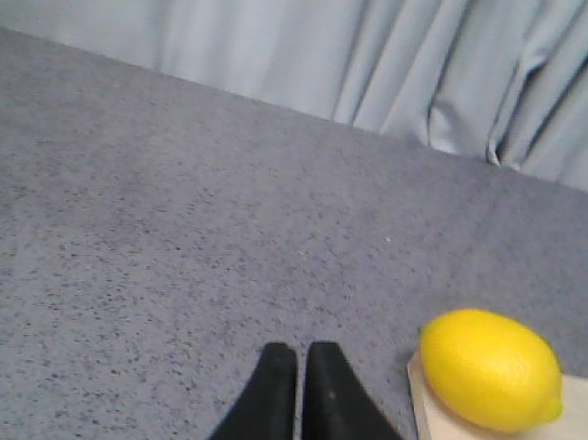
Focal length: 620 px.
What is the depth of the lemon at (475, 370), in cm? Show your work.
Real size ≈ 7.7 cm
Edges: (424, 370), (559, 370)
Size in the image = 559 - 424 = 135 px
Depth = focal length × real size / size in the image = 620 × 7.7 / 135 = 35.4 cm
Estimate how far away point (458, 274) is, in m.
0.539
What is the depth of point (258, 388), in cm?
9.4
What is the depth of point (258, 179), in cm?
56.7
